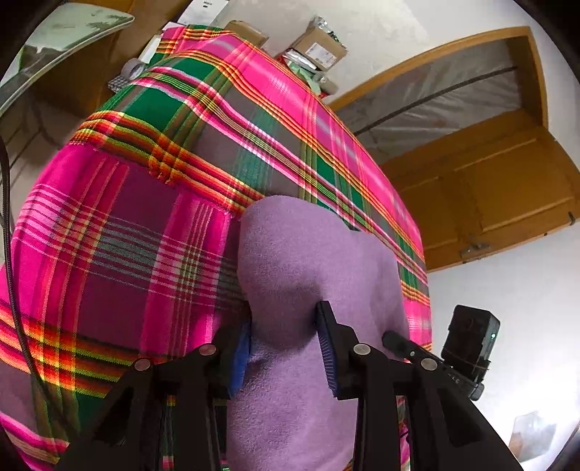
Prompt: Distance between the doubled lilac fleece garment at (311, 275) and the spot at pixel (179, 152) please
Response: The segment joining the doubled lilac fleece garment at (311, 275) and the spot at pixel (179, 152) has a length of 12.0 cm.

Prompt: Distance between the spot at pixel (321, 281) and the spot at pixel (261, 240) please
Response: The segment joining the spot at pixel (321, 281) and the spot at pixel (261, 240) has a length of 4.6 cm.

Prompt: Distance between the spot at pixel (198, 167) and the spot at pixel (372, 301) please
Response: The segment joining the spot at pixel (198, 167) and the spot at pixel (372, 301) has a length of 19.0 cm.

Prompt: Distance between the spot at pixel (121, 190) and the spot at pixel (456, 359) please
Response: The segment joining the spot at pixel (121, 190) and the spot at pixel (456, 359) has a length of 37.3 cm.

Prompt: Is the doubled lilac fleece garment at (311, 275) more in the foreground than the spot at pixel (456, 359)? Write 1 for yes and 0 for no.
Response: 1

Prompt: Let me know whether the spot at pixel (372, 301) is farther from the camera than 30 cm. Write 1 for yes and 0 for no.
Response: 0

